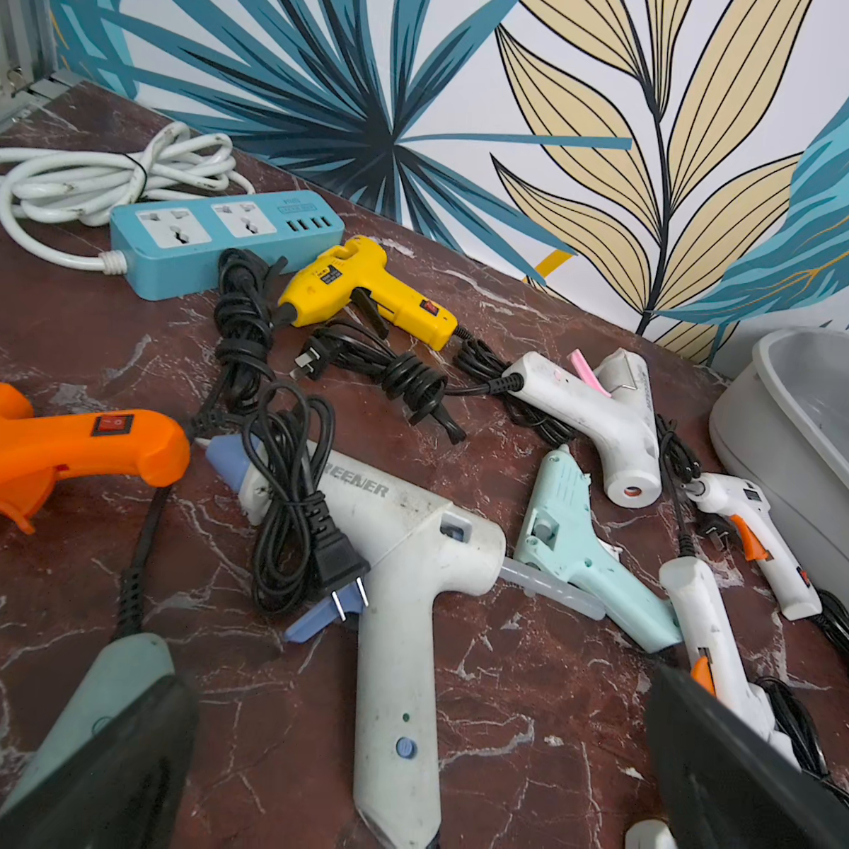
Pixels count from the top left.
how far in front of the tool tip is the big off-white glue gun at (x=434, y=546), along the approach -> 0.128 meters
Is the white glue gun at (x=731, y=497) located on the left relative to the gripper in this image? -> no
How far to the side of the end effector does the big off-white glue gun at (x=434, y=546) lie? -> right 0.007 meters
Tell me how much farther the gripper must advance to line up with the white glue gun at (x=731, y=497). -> 0.255 meters
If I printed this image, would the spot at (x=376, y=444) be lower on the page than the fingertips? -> no
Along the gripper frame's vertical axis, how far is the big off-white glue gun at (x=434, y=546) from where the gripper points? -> down 0.075 meters
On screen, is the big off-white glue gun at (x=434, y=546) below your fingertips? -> no
